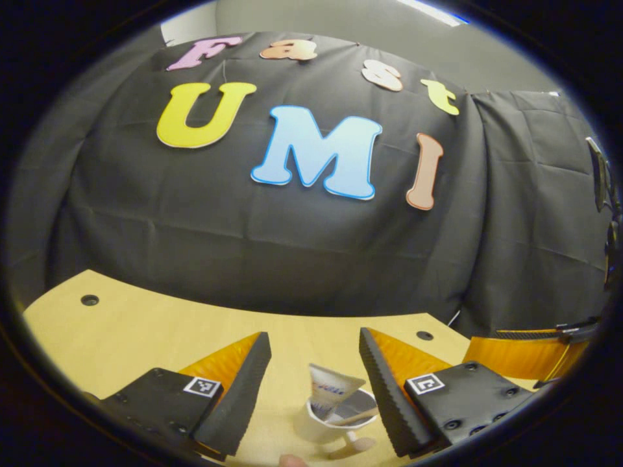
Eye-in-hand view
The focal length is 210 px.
Let me know the depth of the spot at pixel (x=448, y=202).
777 millimetres
From where the camera stands, is the spot at pixel (x=468, y=150) or the spot at pixel (x=462, y=301) closer?
the spot at pixel (x=468, y=150)
What distance is there between the spot at pixel (x=448, y=202) and the spot at pixel (x=468, y=150)?
386 millimetres
